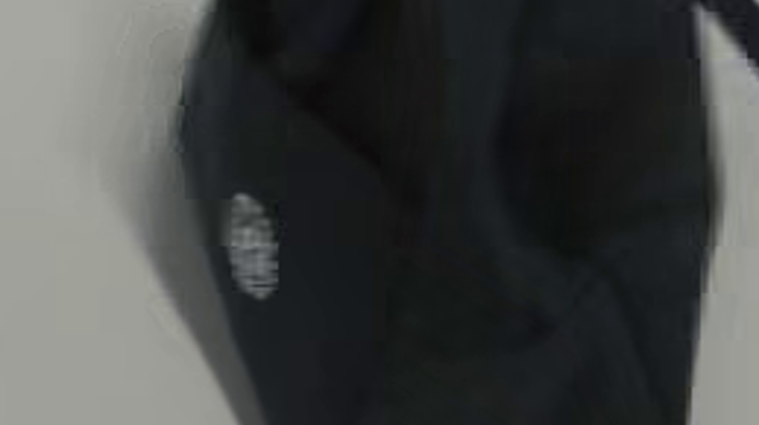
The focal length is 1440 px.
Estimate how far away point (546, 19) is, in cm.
39.4
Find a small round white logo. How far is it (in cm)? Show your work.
Location: (247, 221)
Edge pixels: (252, 197), (252, 294)
Span in pixels = 294 - 197 = 97 px
Real span: about 3.0 cm
Depth = focal length * real span / span in pixels = 1440 * 3.0 / 97 = 44.5 cm
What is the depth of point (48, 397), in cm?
46.8
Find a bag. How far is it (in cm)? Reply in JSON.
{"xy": [449, 133], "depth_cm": 36.7}
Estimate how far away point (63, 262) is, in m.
0.518
